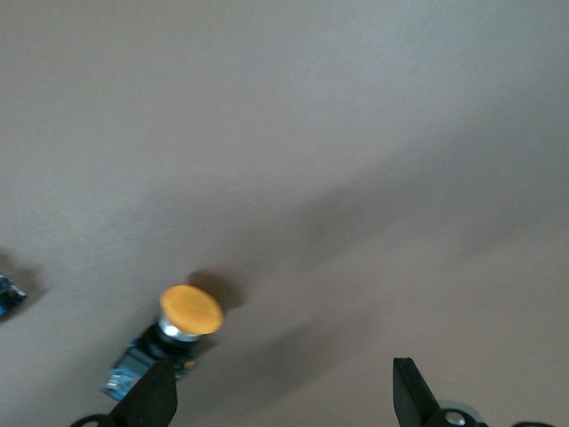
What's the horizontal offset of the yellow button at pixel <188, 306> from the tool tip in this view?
Roughly 6.1 cm left for the yellow button at pixel <188, 306>.
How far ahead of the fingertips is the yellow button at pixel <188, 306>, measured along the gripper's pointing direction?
Still 6.0 cm.
